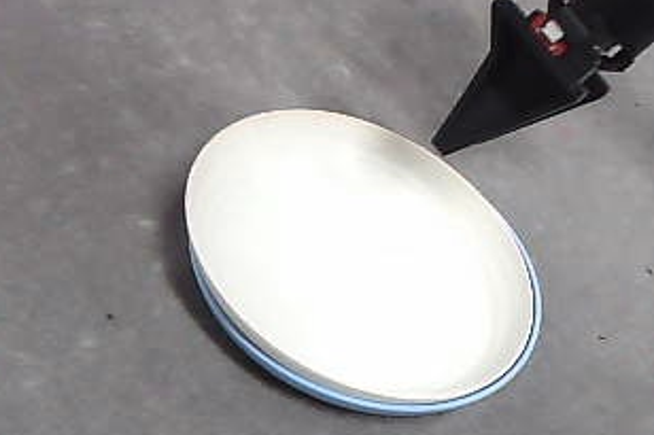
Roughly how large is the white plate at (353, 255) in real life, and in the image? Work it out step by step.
Real size ≈ 20.2 cm
Edge pixels: (207, 147), (505, 379)
Size in pixels = √((505 − 207)² + (379 − 147)²) = 378 px
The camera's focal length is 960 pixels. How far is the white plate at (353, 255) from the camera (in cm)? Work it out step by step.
Depth = focal length × real size / size in pixels = 960 × 20.2 / 378 = 51.3 cm
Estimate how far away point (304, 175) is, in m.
0.559
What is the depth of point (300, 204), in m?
0.550
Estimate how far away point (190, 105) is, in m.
0.603
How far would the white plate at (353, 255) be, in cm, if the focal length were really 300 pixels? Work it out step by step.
Depth = focal length × real size / size in pixels = 300 × 20.2 / 378 = 16.0 cm
